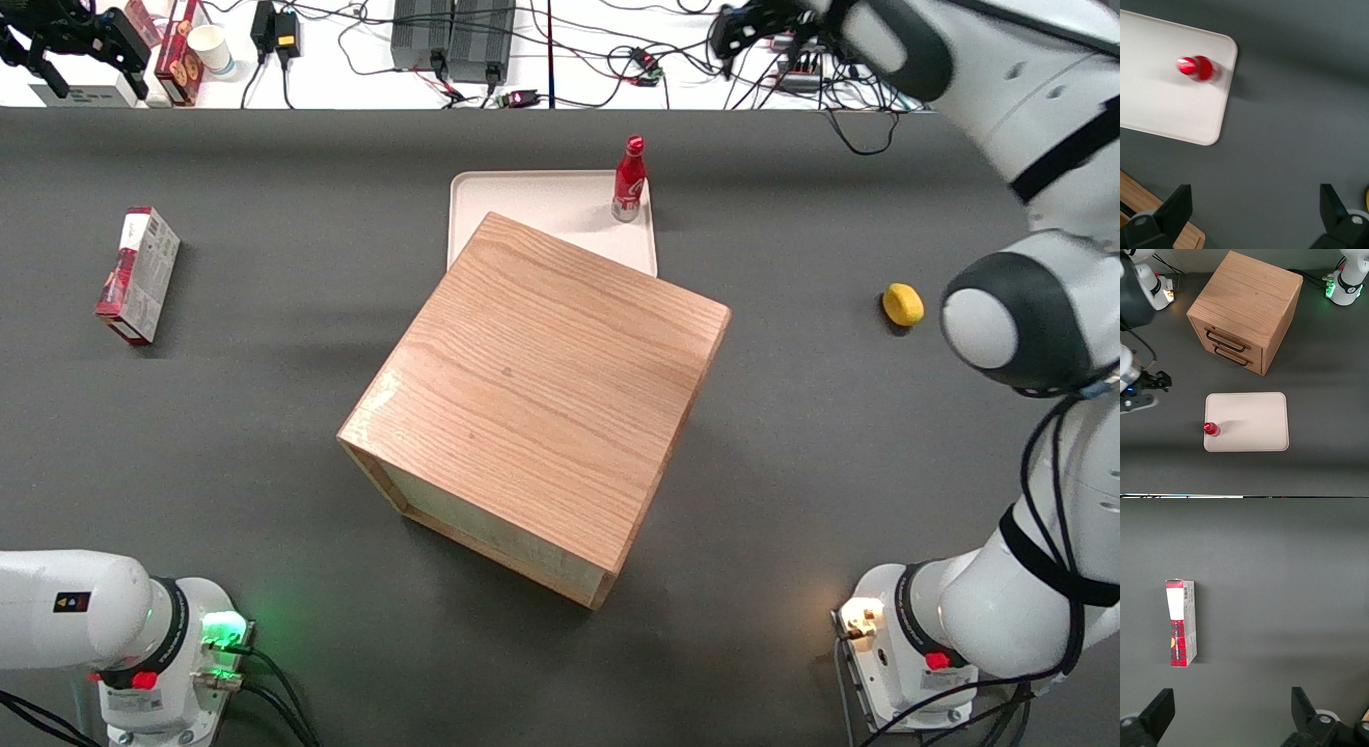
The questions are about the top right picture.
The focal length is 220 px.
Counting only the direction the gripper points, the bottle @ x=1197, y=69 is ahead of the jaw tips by 219 millimetres.
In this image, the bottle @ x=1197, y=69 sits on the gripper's left.
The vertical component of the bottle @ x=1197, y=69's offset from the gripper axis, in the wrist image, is 99 millimetres up.
